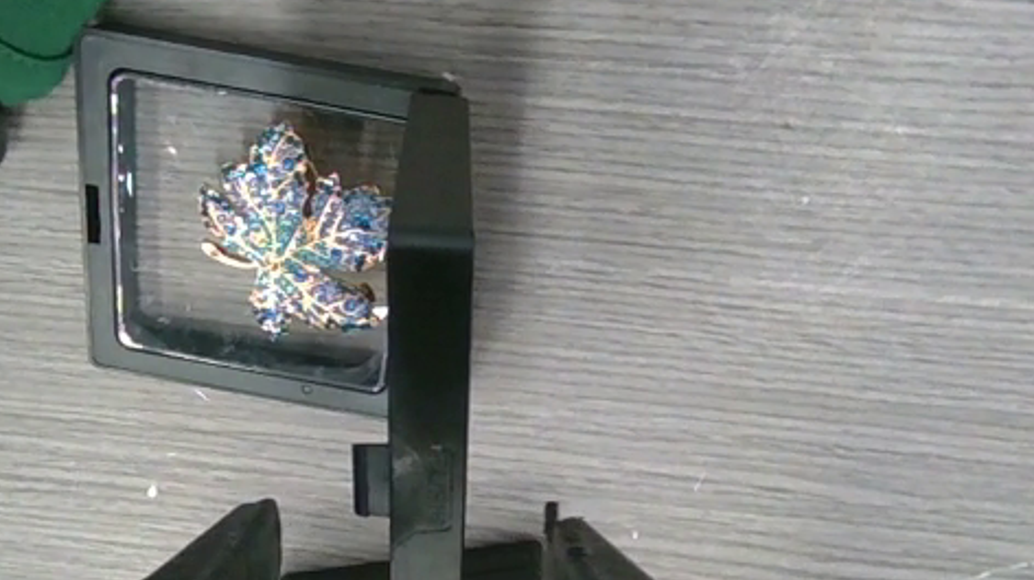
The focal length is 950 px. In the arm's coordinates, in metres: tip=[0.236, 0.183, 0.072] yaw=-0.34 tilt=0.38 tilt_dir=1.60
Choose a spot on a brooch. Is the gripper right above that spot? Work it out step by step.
Brooch: pixel (301, 233)
Spot straight below the gripper: (453, 358)
Error right in the image ≈ -0.028 m
Error up in the image ≈ 0.030 m
Image right, in the arm's axes = (cos(yaw), sin(yaw)) = (cos(-0.34), sin(-0.34)) = (0.943, -0.333)
Image up, in the arm's axes = (-sin(yaw), cos(yaw)) = (0.333, 0.943)
Move = error right × image right + error up × image up = -0.028 × (0.943, -0.333) + 0.030 × (0.333, 0.943) = (-0.016, 0.038) m
Goal = tip + move = (0.236, 0.183) + (-0.016, 0.038) = (0.220, 0.221) m
Distance to move = √((-0.016)² + 0.038²) = 0.041 m
Lined up (within 0.02 m)? 0.041 ≥ 0.02, so no
